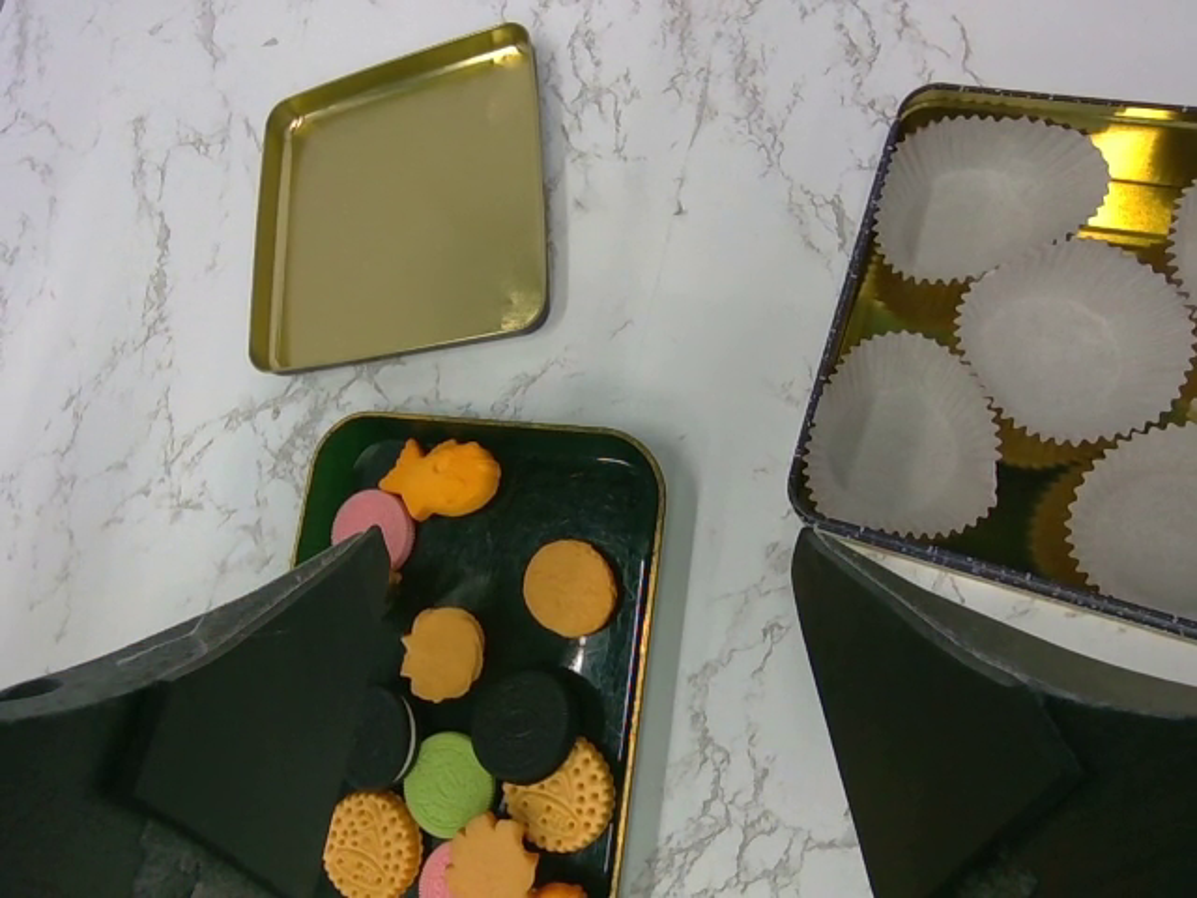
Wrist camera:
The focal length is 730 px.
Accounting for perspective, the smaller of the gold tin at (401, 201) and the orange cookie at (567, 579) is the orange cookie.
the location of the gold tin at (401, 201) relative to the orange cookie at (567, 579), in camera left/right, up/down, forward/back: 9.6 centimeters to the left, 19.6 centimeters up and 8.4 centimeters forward
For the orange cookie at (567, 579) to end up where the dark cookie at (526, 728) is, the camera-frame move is 1.6 centimeters to the left, 5.8 centimeters down and 2.1 centimeters back.
